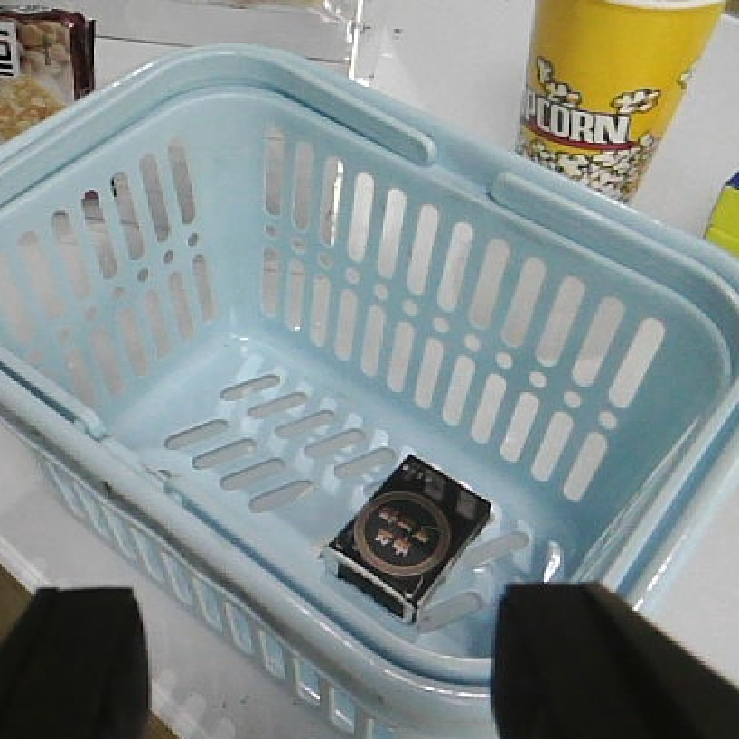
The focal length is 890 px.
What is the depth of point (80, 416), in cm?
30.1
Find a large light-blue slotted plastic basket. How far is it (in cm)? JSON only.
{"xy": [239, 284], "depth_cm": 53.2}
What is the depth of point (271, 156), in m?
0.463
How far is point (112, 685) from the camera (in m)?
0.095
